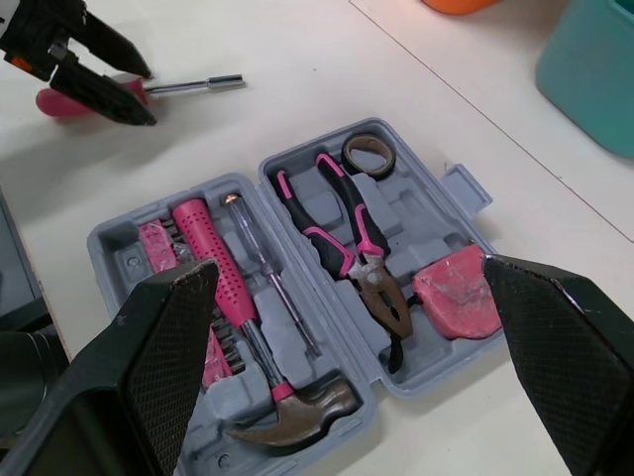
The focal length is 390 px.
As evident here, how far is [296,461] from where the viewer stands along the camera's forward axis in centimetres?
21.2

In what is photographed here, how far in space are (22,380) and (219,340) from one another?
0.881 feet

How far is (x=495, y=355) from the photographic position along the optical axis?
253mm

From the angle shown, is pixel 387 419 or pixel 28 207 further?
pixel 28 207

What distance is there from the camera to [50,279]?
0.27 m

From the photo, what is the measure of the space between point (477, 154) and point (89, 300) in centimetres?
32.6

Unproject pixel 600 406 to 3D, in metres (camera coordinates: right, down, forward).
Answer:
(0.045, 0.027, 0.062)

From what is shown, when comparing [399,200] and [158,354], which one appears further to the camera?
[399,200]

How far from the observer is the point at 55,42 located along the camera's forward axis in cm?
25.9

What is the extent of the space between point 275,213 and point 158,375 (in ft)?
0.73

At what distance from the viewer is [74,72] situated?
26.3 centimetres

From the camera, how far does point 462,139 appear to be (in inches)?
13.61

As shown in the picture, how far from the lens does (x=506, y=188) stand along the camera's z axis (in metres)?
0.32

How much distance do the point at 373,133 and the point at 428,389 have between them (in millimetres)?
205

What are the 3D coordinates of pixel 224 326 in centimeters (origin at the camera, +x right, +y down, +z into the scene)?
(-6.1, 5.7, 24.9)

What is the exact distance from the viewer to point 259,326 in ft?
0.82

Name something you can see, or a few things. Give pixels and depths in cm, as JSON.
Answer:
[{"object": "tape roll", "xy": [364, 153], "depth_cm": 32.3}]

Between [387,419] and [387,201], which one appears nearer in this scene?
[387,419]
